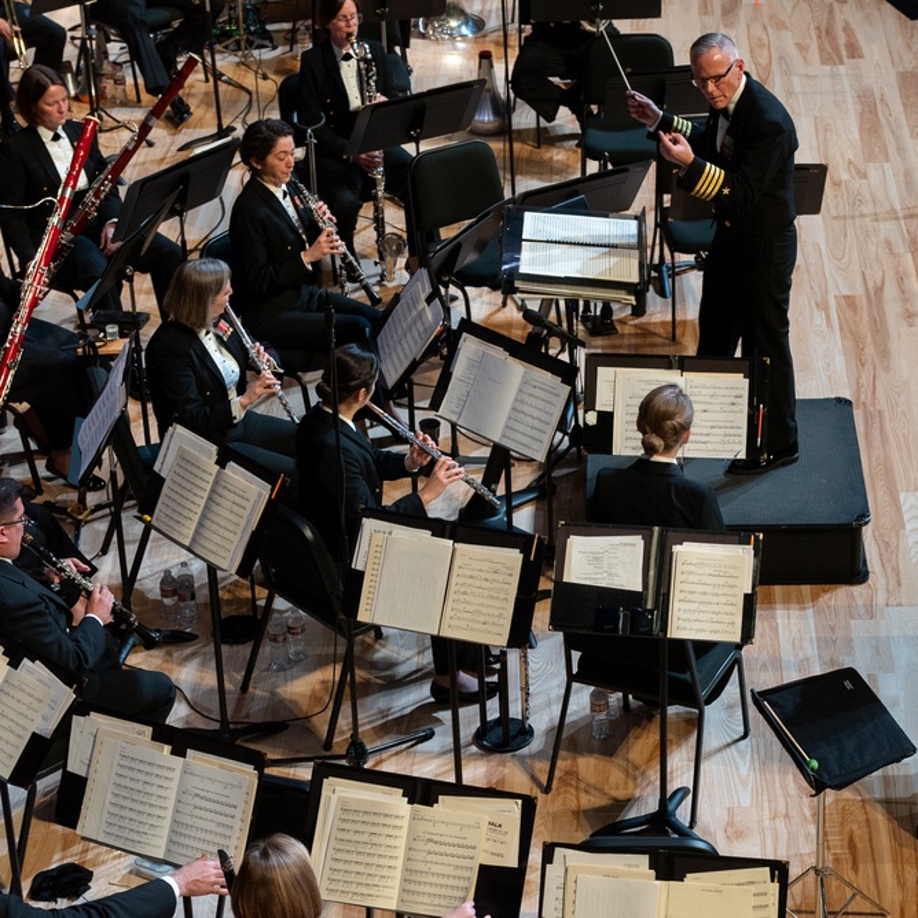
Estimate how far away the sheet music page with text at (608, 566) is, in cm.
811.7
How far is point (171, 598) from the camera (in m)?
10.98
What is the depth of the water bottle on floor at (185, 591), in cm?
1103.1
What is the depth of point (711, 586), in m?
8.02
